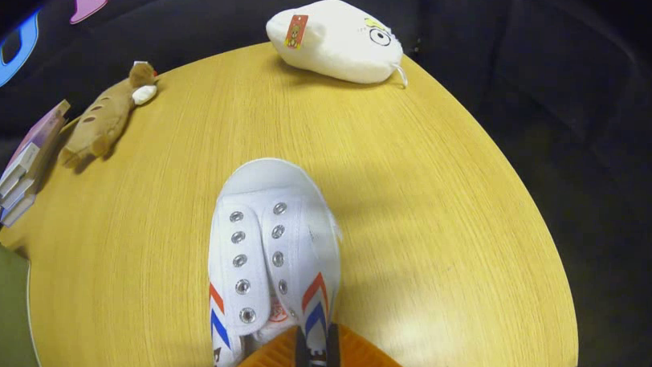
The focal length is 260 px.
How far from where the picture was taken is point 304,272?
0.137m

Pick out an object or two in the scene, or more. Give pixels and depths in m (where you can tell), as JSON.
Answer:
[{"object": "brown plush", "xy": [104, 117]}, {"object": "white plush", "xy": [337, 41], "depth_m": 0.258}, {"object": "shoe", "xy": [273, 254], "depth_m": 0.146}, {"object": "table", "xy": [442, 246], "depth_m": 0.178}]

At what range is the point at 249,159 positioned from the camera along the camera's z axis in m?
0.249

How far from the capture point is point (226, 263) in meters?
0.143

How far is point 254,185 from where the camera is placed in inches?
7.40

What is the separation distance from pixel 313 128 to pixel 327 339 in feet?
0.734

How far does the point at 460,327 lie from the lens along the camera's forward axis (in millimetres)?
137

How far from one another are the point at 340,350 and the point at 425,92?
33.0 centimetres

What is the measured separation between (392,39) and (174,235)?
1.145 ft

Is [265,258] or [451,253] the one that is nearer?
[265,258]

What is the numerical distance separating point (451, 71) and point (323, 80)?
52.4cm

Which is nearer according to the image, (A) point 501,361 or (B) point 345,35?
(A) point 501,361

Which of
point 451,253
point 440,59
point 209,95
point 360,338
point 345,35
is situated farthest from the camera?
point 440,59

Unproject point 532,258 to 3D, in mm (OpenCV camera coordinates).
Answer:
(175, 62, 163)

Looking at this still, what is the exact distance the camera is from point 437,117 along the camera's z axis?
273 mm

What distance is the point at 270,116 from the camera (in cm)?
29.2

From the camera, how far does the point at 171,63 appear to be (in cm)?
51.2

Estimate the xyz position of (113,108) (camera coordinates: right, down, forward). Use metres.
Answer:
(-0.341, -0.163, 0.311)
